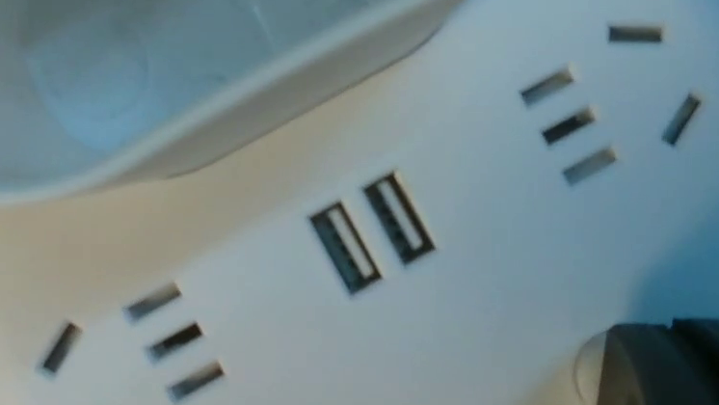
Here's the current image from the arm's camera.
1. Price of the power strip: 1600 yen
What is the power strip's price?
The power strip costs 1600 yen.
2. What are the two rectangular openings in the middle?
USB ports
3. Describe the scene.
A white power strip with sockets and two USB ports lies diagonally across the view. A pale, translucent container with a rounded edge is at the upper left, and a dark object shows at the lower right. The image is slightly blurry, with bluish and warm light.
4. i need the depth for the point at pixel [11, 5]
In cm, please.
The scene depth at the point at pixel [11, 5] is 10.9 cm.
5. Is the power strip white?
Yes, it looks white.
